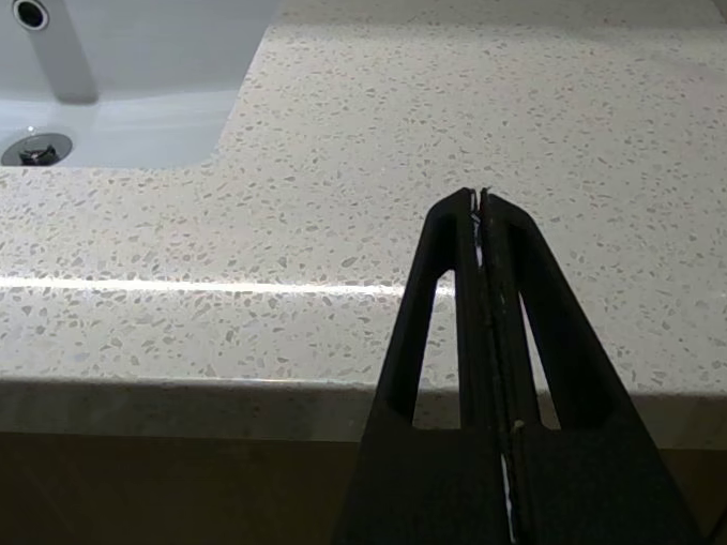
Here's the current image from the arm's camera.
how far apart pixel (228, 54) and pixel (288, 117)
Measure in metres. ~0.259 m
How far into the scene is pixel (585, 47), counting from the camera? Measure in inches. Roughly 15.3 in.
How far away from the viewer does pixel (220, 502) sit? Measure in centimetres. 32.4 cm.
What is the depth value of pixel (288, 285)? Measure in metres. That's 0.276 m.
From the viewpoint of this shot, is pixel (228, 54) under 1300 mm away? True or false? True
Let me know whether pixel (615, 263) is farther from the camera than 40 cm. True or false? False
